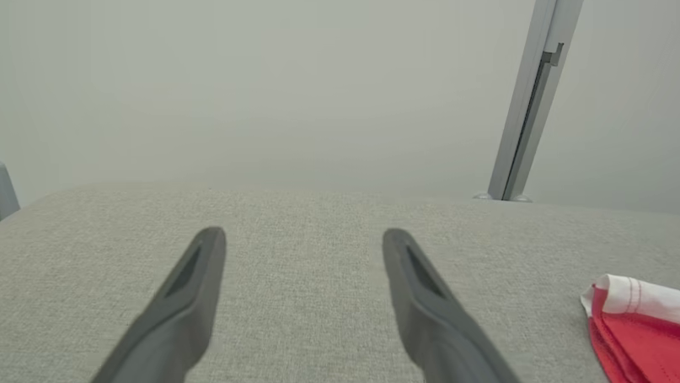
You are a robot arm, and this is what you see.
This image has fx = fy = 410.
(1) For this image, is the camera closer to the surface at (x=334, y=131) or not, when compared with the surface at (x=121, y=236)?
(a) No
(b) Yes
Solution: a
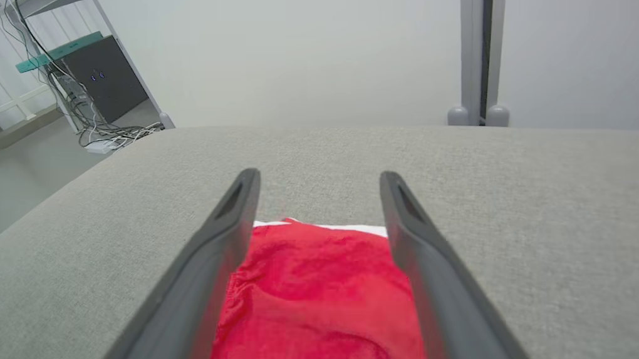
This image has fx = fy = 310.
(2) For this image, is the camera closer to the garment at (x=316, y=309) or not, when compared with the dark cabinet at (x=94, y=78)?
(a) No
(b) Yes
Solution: b
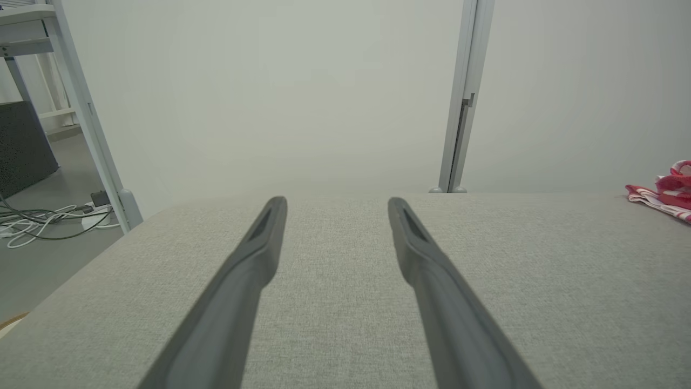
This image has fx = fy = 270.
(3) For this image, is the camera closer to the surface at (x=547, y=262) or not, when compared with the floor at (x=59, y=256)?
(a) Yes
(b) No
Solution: a
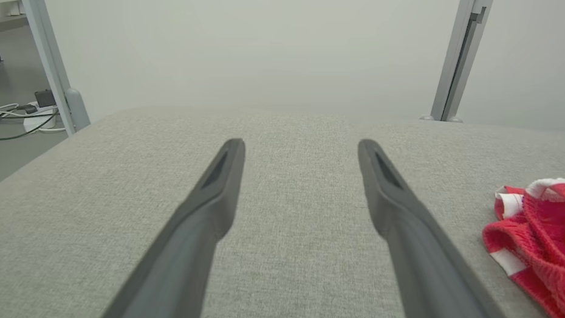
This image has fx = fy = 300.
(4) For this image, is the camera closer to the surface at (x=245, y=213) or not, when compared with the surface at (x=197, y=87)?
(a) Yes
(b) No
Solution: a
